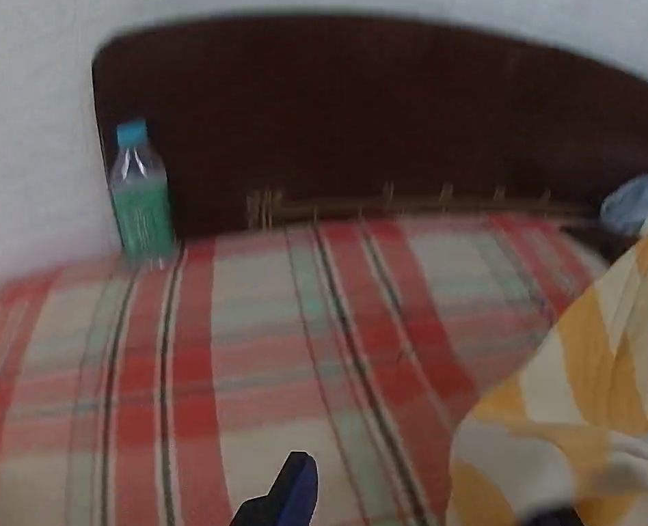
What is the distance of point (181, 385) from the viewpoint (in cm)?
28.7

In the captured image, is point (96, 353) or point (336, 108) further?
point (336, 108)

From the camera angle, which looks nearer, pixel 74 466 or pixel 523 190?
pixel 74 466

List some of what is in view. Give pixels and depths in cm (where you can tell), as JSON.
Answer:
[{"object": "water bottle", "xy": [138, 191]}, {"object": "garment", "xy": [605, 393]}, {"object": "plaid bedcover", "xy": [215, 365], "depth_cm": 30.2}, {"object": "dark headboard", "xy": [400, 113], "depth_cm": 42.8}]

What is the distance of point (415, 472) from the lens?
226 mm

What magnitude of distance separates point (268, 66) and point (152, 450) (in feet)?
1.14

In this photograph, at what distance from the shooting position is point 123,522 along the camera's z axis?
200mm

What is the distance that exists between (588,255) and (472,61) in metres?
0.26

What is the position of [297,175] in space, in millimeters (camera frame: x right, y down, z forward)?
(-31, -95, 453)

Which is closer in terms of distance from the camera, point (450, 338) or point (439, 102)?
point (450, 338)

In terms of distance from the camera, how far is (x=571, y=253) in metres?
0.43

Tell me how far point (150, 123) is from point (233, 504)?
360 mm

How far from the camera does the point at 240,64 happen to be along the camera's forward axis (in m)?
0.38

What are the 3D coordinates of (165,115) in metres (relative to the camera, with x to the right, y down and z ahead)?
(-0.166, -0.156, 0.394)

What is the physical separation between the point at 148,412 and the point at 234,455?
2.96 inches

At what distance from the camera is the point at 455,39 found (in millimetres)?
386

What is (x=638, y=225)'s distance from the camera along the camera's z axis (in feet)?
1.40

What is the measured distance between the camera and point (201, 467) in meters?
0.23
